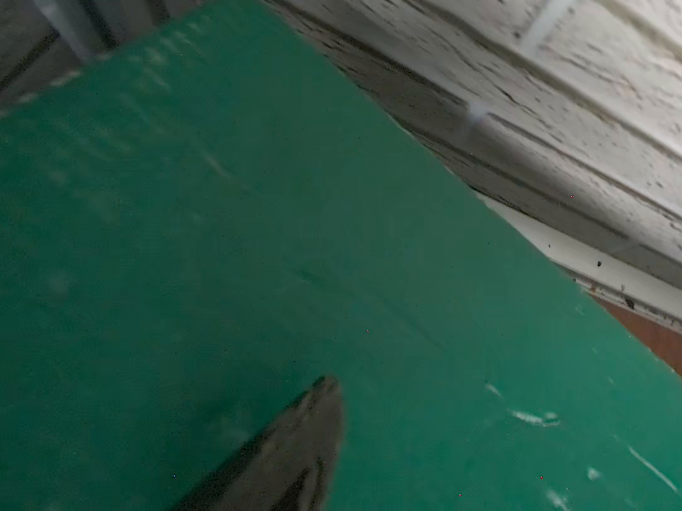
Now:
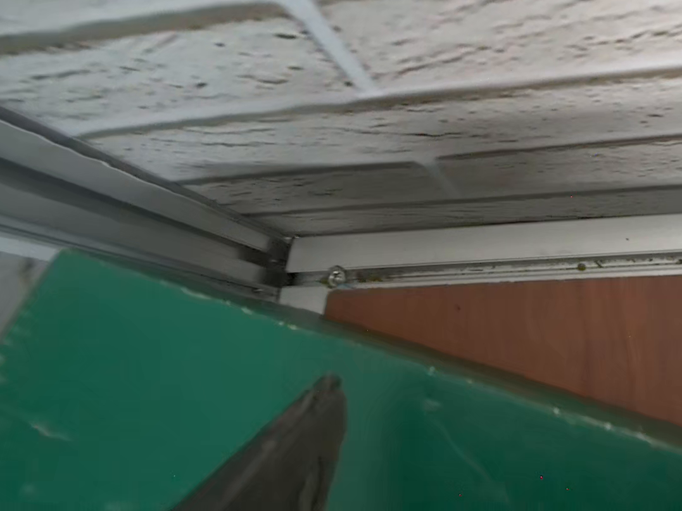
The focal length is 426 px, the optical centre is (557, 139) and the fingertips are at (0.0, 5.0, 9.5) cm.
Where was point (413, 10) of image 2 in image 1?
[631, 44]
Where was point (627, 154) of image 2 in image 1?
[612, 194]
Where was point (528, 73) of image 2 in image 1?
[632, 117]
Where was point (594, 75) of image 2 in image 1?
[662, 144]
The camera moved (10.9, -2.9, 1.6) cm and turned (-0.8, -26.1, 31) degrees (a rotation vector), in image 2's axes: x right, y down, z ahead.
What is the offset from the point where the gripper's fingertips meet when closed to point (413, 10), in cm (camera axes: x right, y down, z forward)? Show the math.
Same point in image 1: (631, 44)
Lens distortion: small
Corrected for the turn = (631, 44) rotated by (0.8, 26.1, -31) degrees = (775, -66)
Parallax in x = 775 - 413 = 362 px
Pixels from centre = 775 - 557 = 218 px
Depth = (focal length * move right - pixels from centre * move ahead) / parallax = (426 * 10.9 - 218 * 1.6) / 362 = (4643.4 - 348.8) / 362 = 4294.6 / 362 = 11.9 cm
Right of the camera ≈ -4.0 cm
Down from the camera ≈ -3.4 cm
Offset = (right, down, depth) - fingertips = (-4.0, -3.4, 11.9) - (0.0, 5.0, 9.5) = (-4.0, -8.4, 2.4) cm
Between the fingers? no
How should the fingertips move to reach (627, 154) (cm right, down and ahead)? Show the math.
Same point in image 1: (612, 194)
Lens distortion: small
Corrected for the turn = (612, 194) rotated by (0.8, 26.1, -31) degrees = (853, 96)
Parallax in x = 853 - 627 = 226 px
Pixels from centre = 853 - 557 = 296 px
Depth = (focal length * move right - pixels from centre * move ahead) / parallax = (426 * 10.9 - 296 * 1.6) / 226 = (4643.4 - 473.6) / 226 = 4169.8 / 226 = 18.5 cm
Right of the camera = (x - centre x) * depth / focal length = (627 - 557) * 18.5 / 426 = 3.0 cm
Down from the camera = (y - centre y) * depth / focal length = (154 - 139) * 18.5 / 426 = 0.7 cm
Offset = (right, down, depth) - fingertips = (3.0, 0.7, 18.5) - (0.0, 5.0, 9.5) = (3.0, -4.3, 9.0) cm
Between the fingers? no
